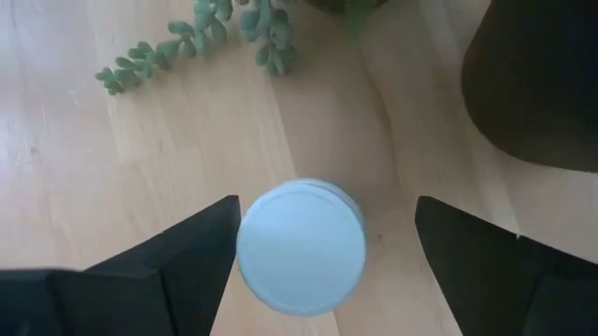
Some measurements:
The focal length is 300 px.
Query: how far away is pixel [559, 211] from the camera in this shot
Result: 12.8 centimetres
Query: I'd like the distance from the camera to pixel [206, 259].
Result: 7.8 centimetres
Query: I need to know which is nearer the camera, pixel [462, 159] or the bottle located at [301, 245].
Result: the bottle located at [301, 245]
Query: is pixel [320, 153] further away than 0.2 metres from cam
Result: nope
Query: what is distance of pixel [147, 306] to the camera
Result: 5.4 centimetres
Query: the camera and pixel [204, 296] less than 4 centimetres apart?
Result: nope
